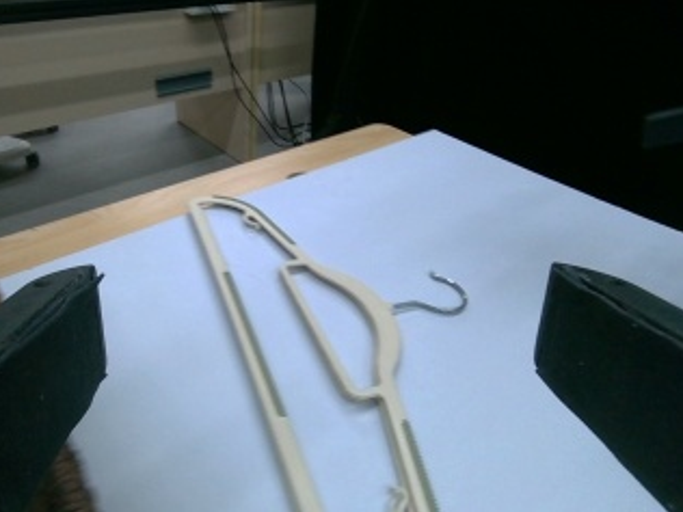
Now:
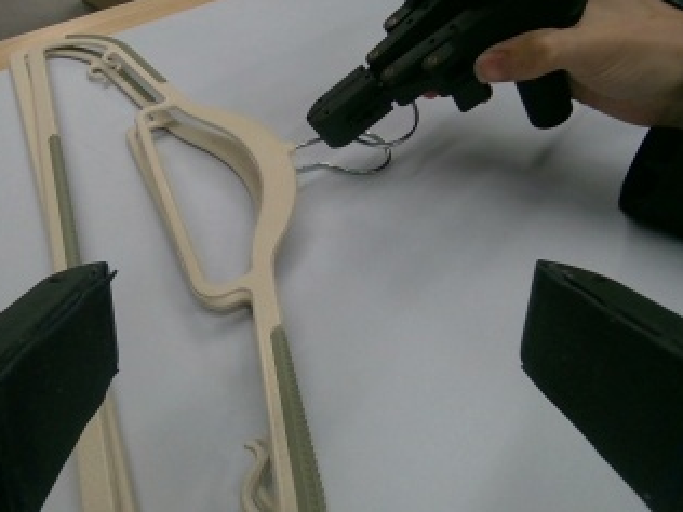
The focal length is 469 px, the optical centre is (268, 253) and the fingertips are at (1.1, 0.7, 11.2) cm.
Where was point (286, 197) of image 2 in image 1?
[394, 337]
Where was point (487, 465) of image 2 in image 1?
out of view
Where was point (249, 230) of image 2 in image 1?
[372, 353]
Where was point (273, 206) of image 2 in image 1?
[387, 342]
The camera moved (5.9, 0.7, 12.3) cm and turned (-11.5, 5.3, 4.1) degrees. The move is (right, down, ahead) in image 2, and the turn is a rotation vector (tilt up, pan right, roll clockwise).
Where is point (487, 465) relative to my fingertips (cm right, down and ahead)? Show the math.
Same point in image 1: out of view, so can't triangulate
Estimated depth ≈ 17.2 cm
Right of the camera = (x − centre x) × depth ÷ focal length = (487 − 268) × 17.2 ÷ 469 = 8.0 cm
Down from the camera = (y − centre y) × depth ÷ focal length = (465 − 253) × 17.2 ÷ 469 = 7.8 cm
Offset = (right, down, depth) − fingertips = (8.0, 7.8, 17.2) − (1.1, 0.7, 11.2) = (6.9, 7.1, 6.0) cm
Between the fingers? no
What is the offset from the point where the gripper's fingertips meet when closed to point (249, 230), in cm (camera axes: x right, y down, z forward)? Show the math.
Same point in image 1: (372, 353)
Lens distortion: small
With the camera's turn undone = (372, 353) rotated by (11.5, -5.3, -4.1) degrees = (329, 251)
Disparity in x = 329 − 249 = 80 px
Pixels from centre = 329 − 268 = 61 px
Depth = (focal length × move right − pixels from centre × move ahead) ÷ disparity = (469 × 5.9 − 61 × 12.3) ÷ 80 = (2767.1 − 750.3) ÷ 80 = 2016.8 ÷ 80 = 25.2 cm
Right of the camera = (x − centre x) × depth ÷ focal length = (249 − 268) × 25.2 ÷ 469 = -1.0 cm
Down from the camera = (y − centre y) × depth ÷ focal length = (230 − 253) × 25.2 ÷ 469 = -1.2 cm
Offset = (right, down, depth) − fingertips = (-1.0, -1.2, 25.2) − (1.1, 0.7, 11.2) = (-2.1, -1.9, 14.0) cm
Between the fingers? no
